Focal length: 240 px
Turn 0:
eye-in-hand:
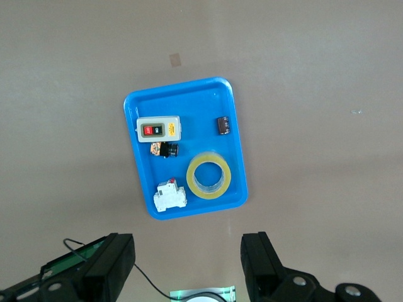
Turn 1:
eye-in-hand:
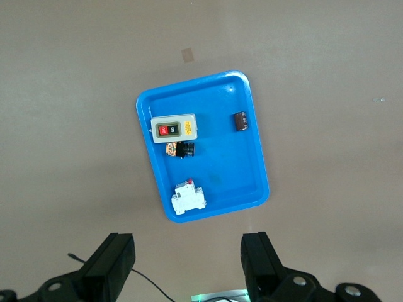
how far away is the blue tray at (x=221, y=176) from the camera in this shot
62.5 cm
